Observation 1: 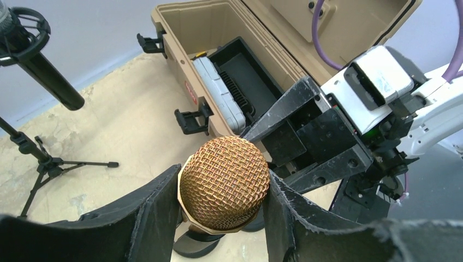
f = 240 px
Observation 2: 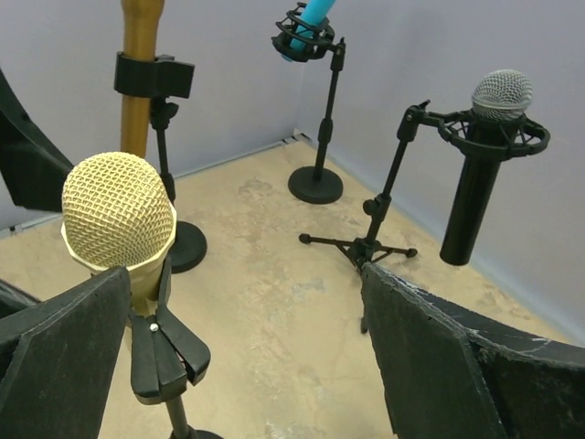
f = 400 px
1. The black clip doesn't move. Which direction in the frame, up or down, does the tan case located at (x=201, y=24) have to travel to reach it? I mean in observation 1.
down
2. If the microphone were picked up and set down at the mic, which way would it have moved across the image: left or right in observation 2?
left
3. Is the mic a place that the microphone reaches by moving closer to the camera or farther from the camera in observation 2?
closer
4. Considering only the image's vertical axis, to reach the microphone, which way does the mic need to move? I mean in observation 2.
up
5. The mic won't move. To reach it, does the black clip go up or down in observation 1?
down
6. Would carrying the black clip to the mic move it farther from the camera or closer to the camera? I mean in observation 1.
closer
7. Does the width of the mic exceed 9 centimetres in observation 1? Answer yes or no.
no
